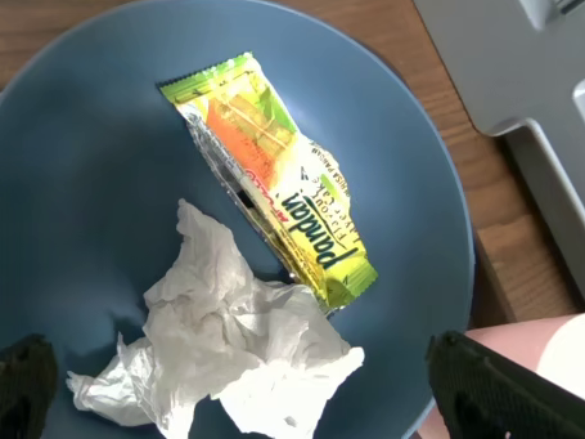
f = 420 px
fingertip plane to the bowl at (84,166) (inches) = 4.2
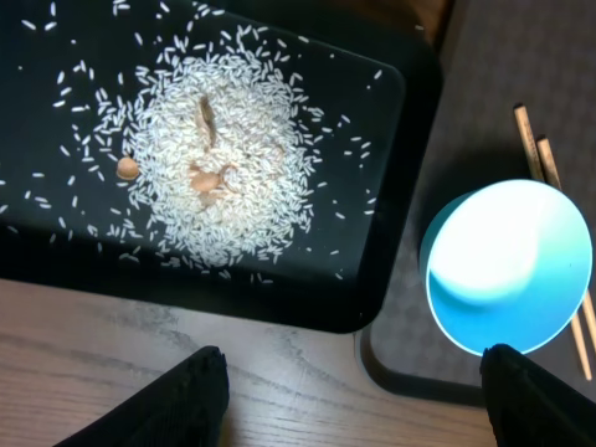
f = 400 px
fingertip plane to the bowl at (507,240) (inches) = 7.8
